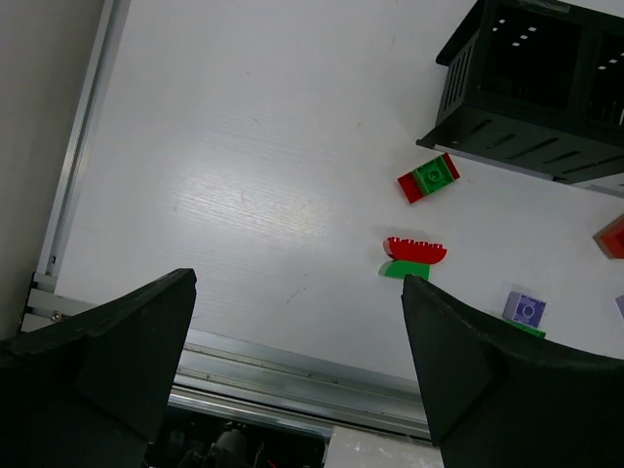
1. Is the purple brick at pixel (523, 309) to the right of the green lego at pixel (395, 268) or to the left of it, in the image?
right
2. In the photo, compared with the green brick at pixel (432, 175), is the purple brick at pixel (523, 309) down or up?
down
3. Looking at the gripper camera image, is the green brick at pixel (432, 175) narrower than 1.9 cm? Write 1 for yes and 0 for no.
0
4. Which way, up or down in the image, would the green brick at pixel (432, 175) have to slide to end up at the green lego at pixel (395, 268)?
down
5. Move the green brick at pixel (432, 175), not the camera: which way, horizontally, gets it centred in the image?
left
